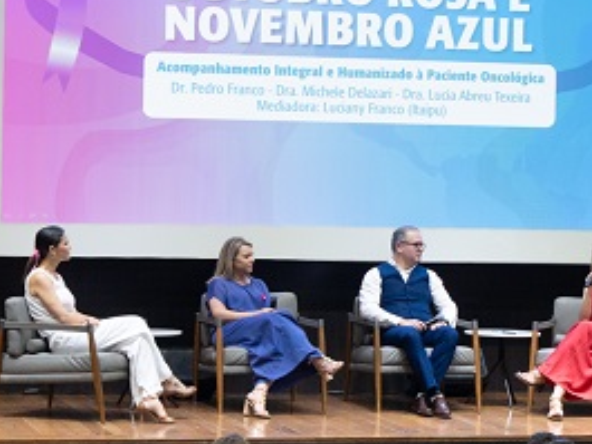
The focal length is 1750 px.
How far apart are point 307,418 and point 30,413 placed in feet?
4.72

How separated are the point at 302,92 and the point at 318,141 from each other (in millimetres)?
298

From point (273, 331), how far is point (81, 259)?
151 centimetres

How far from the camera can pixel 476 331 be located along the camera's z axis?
9434mm

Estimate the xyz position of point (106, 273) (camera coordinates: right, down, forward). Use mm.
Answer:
(-1110, 300, 10258)

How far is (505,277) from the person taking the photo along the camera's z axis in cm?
1086

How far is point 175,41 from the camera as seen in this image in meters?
10.0

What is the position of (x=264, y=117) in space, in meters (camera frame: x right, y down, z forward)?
(-0.18, -0.60, 10.10)

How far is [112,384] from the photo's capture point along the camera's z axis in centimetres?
1023

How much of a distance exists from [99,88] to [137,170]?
51 cm

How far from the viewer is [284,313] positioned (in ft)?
30.7

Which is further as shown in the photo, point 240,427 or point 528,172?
point 528,172

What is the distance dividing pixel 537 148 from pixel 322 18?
4.91 feet

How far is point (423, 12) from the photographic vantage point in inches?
406

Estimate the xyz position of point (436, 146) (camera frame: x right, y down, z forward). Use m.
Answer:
(0.83, -0.45, 10.29)

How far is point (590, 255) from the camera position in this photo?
413 inches

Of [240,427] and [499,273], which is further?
[499,273]

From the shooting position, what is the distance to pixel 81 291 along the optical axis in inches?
404

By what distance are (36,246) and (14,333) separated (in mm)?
488

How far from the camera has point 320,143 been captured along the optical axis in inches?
401
